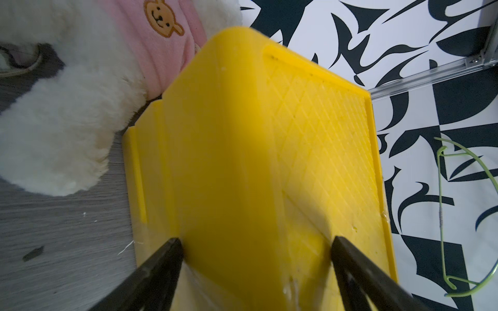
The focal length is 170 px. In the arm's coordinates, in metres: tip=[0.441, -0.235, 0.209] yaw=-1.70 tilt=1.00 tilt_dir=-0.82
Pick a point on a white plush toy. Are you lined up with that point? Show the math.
White plush toy: pixel (125, 44)
Spot straight below the gripper: (253, 247)
Gap right in the picture: about -0.063 m
Gap up in the picture: about 0.153 m
Picture right, in the arm's axes = (cos(yaw), sin(yaw)) = (cos(-1.70), sin(-1.70)) = (-0.129, -0.992)
Picture up, in the arm's axes = (-sin(yaw), cos(yaw)) = (0.992, -0.129)
Move = gap right * picture right + gap up * picture up = -0.063 * (-0.129, -0.992) + 0.153 * (0.992, -0.129) = (0.160, 0.043) m
Target = tip + move = (0.441, -0.235) + (0.160, 0.043) = (0.601, -0.192) m
Distance to move = sqrt(0.160^2 + 0.043^2) = 0.166 m
Lined up (within 0.02 m)? 0.166 >= 0.02, so no
